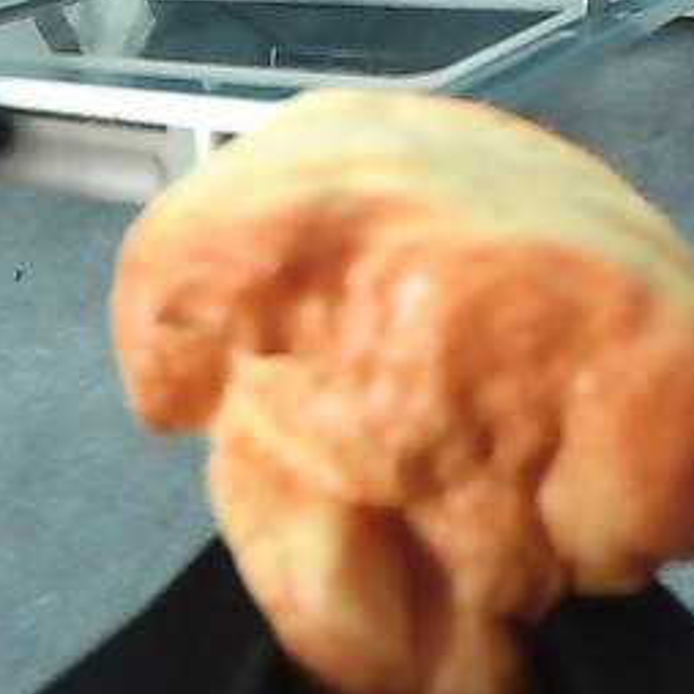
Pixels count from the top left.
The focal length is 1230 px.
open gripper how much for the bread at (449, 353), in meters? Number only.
0.043

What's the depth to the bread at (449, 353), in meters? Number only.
0.079

